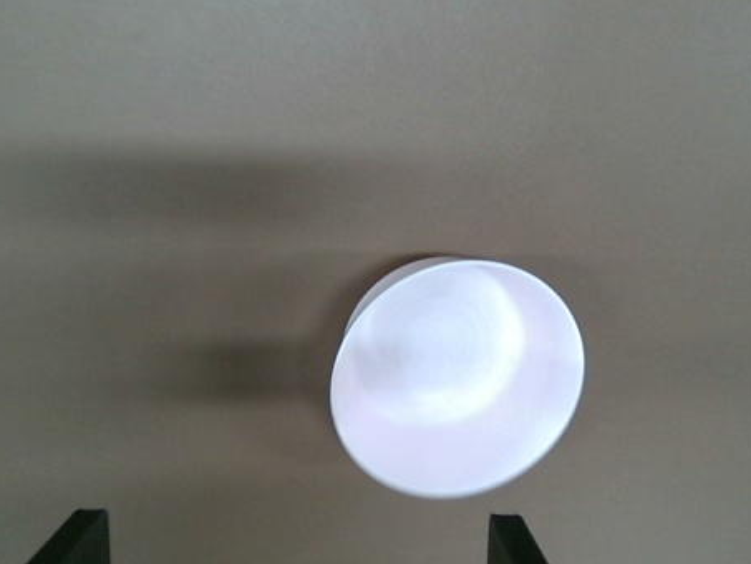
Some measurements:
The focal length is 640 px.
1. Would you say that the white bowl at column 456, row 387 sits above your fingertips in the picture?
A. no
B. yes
B.
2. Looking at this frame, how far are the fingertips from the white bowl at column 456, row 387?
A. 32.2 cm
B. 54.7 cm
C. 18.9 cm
C.
